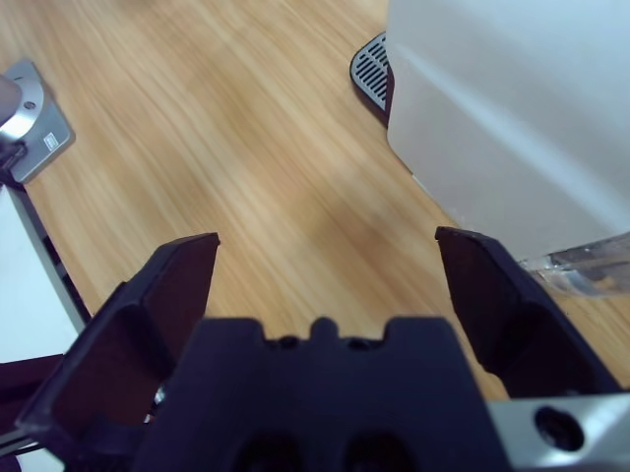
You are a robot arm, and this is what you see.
In camera coordinates, the surface at (61, 300) has a depth of 13.9 in.
The depth of the surface at (547, 96) is 5.5 in.
The range from the camera to the surface at (291, 113) is 13.7 in.
